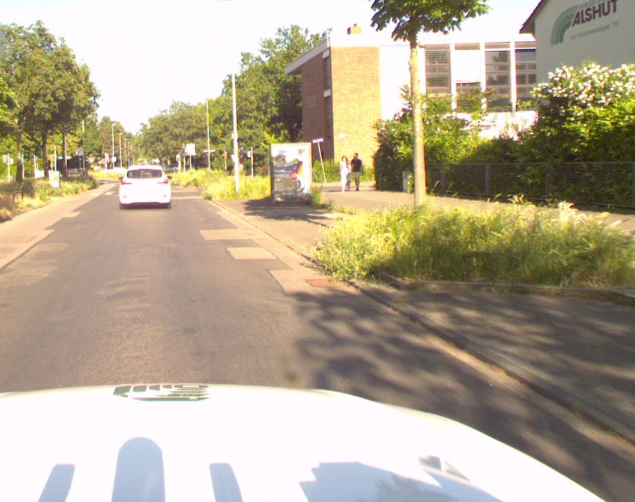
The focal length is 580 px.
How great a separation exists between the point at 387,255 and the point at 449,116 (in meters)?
12.6

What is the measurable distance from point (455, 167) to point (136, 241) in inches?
480

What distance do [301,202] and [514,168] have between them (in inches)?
231

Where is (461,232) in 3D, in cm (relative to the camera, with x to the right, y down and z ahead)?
(164, -27, 795)

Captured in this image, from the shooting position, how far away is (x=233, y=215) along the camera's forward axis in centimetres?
1681

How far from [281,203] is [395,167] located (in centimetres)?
665

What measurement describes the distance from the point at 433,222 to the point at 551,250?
131cm

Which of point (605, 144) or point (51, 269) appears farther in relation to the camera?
point (605, 144)

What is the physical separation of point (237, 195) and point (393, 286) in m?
16.3

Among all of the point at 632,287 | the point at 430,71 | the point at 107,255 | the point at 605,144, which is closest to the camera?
the point at 632,287

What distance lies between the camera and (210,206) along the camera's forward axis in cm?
1986

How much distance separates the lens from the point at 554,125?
51.5ft

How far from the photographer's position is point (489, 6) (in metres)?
9.58

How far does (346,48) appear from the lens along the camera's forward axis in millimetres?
42307

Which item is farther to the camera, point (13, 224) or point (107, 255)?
point (13, 224)

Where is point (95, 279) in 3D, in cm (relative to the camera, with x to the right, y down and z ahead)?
(-295, 43, 744)

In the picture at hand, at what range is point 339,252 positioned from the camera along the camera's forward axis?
8.81 metres

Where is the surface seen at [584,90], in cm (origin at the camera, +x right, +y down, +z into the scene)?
(568, -361, 1477)

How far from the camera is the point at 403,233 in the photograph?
848cm

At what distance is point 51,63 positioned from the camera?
2925 cm

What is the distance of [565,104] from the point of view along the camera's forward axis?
15.5 meters

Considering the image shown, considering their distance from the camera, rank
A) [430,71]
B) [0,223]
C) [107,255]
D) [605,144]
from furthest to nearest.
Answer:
[430,71] > [0,223] > [605,144] > [107,255]
